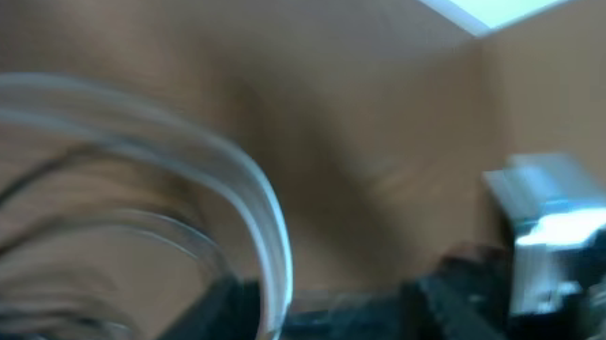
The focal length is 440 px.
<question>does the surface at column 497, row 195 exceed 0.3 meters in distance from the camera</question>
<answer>No</answer>
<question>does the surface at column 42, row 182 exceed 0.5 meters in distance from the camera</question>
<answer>No</answer>
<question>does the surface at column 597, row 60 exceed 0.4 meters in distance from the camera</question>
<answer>Yes</answer>
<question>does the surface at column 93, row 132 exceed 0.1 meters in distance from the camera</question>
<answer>Yes</answer>
